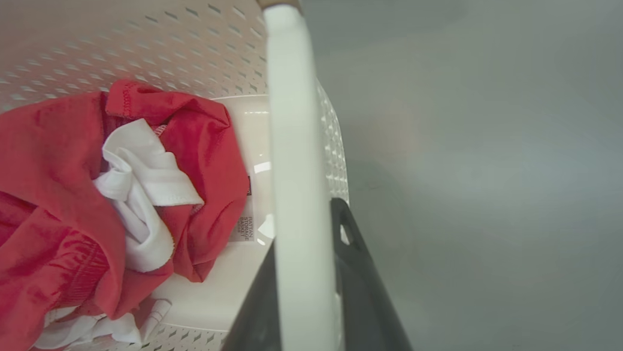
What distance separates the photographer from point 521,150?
247mm

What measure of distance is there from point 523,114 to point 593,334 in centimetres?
20.4

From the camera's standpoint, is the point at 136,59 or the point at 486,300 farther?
the point at 486,300

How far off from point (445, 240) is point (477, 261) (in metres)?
0.032

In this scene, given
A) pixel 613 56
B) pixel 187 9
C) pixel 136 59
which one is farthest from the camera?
pixel 613 56

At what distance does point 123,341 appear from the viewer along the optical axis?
22.7 centimetres

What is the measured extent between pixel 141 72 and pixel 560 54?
33.2 centimetres

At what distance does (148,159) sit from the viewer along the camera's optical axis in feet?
0.677

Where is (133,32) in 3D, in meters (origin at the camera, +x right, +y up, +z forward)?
(-0.097, 0.077, 0.170)

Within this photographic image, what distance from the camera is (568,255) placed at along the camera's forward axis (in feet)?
0.757

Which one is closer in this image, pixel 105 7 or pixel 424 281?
pixel 105 7

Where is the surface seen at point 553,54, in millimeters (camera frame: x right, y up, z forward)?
(210, 106, 246)

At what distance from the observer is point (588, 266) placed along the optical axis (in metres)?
0.227

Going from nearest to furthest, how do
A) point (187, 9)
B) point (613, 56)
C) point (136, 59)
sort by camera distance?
point (187, 9) → point (136, 59) → point (613, 56)

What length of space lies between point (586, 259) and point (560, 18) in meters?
0.210

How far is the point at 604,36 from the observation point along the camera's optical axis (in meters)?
0.237

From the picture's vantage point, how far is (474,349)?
0.788 feet

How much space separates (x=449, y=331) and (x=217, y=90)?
0.930 ft

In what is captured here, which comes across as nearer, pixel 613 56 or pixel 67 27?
pixel 67 27

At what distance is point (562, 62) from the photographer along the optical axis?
243 mm

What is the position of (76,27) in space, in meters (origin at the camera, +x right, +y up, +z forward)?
(-0.124, 0.078, 0.165)

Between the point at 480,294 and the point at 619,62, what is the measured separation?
23.4 centimetres

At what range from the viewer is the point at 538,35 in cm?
25.0
